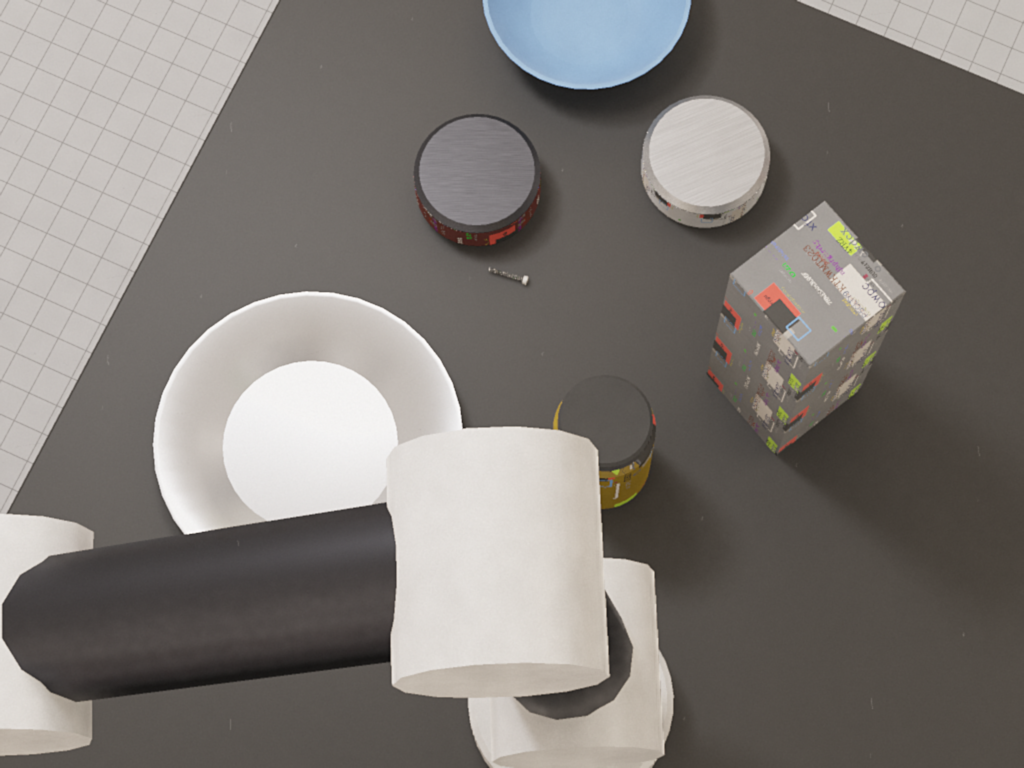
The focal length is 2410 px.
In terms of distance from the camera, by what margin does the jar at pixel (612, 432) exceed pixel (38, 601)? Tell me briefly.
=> Around 0.31 m, I think.
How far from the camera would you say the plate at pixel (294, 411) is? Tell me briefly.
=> Depth: 1.59 m.
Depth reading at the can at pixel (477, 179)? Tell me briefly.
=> Depth: 1.60 m.
